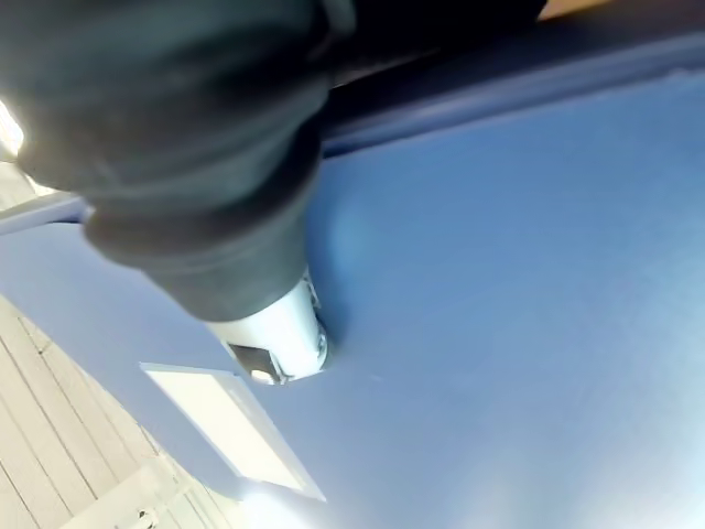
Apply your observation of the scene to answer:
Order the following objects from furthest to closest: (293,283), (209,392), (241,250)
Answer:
(209,392) → (293,283) → (241,250)

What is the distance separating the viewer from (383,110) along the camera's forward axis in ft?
0.22

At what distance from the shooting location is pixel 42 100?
0.04 meters

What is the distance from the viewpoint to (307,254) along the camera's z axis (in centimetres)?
9.4

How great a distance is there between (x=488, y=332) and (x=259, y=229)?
0.215ft

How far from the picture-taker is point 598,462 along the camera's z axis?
10.6 cm

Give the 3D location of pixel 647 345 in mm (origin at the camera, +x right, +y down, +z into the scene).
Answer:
(69, 15, 75)

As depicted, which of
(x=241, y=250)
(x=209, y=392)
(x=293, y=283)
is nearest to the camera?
(x=241, y=250)

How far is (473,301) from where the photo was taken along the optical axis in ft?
0.28

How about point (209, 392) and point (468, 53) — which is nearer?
point (468, 53)

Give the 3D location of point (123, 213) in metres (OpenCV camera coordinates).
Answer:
(-0.039, -0.011, 0.060)

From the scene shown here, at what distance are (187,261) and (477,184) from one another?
5.8 cm

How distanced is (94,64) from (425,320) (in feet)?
0.28

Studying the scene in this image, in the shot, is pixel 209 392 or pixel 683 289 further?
pixel 209 392

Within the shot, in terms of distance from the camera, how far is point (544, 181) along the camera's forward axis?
6.2 centimetres

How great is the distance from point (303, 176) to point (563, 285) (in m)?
0.06

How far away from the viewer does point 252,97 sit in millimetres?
48

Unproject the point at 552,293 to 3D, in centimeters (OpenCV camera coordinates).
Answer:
(4.7, 0.4, 7.5)

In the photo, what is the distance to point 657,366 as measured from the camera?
0.08m

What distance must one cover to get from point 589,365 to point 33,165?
12.2cm

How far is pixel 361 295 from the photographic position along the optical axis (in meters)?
0.10

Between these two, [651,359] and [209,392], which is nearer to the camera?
[651,359]
